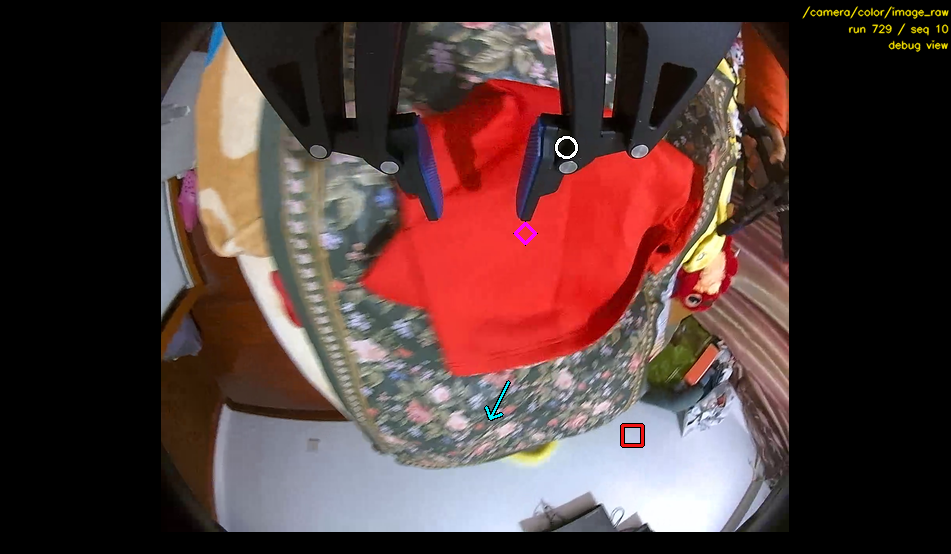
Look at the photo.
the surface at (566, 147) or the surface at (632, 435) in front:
surface at (566, 147)
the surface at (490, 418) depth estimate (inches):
15.1
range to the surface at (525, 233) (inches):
7.5
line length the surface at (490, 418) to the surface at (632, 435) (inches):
52.7
